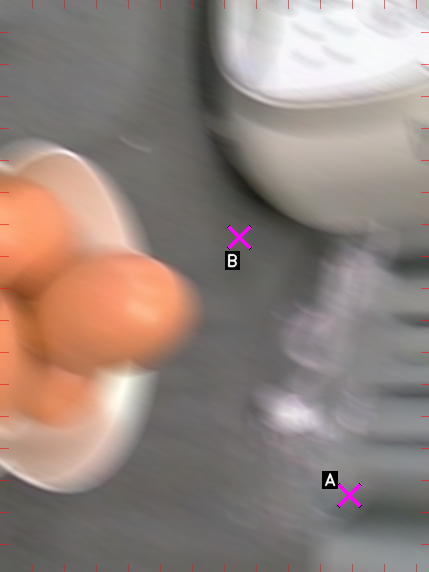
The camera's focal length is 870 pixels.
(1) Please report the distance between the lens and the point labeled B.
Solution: The camera is separated from the point labeled B by 0.578 m.
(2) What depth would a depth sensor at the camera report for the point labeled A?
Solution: The z-distance from the camera to the point labeled A is 0.601 m.
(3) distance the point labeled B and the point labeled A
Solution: The distance separating the point labeled B and the point labeled A is roughly 0.194 m.
